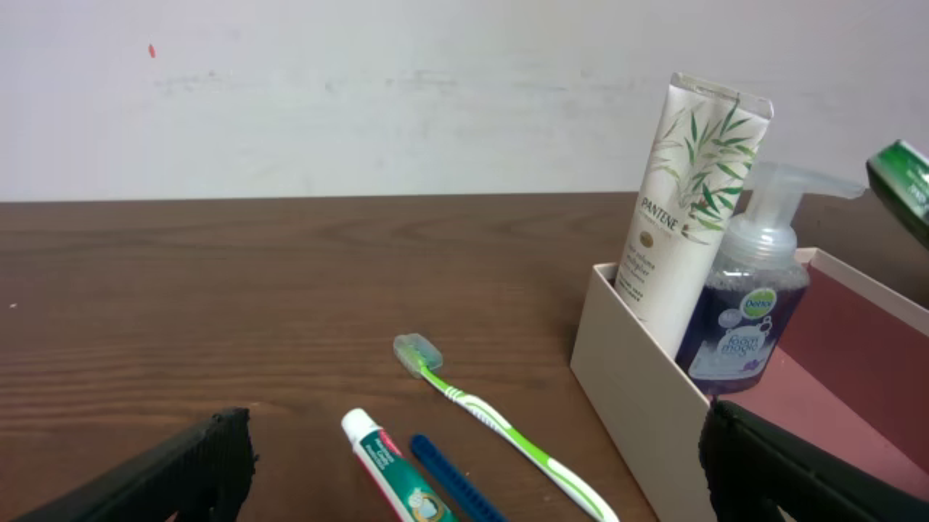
Q1. If you stood opposite the camera facing the lens, which side is the bottle at (714, 121) on, left or right?
1: left
2: right
A1. 1

Q2. From the camera's view, which side of the bottle at (714, 121) should I push, right or left, to slide it away from the tube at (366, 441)?
1: right
2: left
A2. 2

Q3. With y measured upward from the image's bottom edge, is the y of the bottle at (714, 121) less than the y of the tube?
1: yes
2: no
A3. 2

